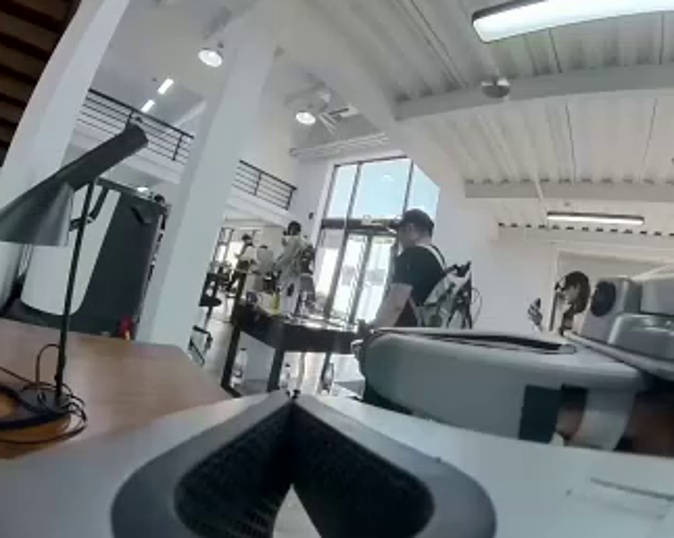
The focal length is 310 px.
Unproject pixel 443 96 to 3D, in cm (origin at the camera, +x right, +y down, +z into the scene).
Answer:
(93.5, -142.9, 241.6)

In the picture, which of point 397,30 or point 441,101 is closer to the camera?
point 397,30

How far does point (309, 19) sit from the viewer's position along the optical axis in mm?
1800

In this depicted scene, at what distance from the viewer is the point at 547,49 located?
1.696 metres

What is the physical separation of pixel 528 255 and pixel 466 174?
2.498 metres

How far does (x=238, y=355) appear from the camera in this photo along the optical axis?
1958 millimetres

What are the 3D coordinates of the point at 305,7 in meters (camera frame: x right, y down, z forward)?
(-0.160, -1.803, 1.752)

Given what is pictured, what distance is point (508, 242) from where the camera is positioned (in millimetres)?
5636

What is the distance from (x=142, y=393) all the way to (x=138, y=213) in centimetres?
133.4

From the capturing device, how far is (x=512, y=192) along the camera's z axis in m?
3.801

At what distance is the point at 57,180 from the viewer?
357 mm

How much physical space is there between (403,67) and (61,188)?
2.613 metres

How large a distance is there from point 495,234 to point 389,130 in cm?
383.2

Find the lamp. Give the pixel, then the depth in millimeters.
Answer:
(51, 209), 354 millimeters

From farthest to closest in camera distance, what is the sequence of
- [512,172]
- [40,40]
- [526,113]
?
[512,172] > [526,113] > [40,40]

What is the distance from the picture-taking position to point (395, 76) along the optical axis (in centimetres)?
238.4

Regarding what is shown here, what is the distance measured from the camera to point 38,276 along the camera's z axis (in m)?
1.254

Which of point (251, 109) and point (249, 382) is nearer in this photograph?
point (251, 109)
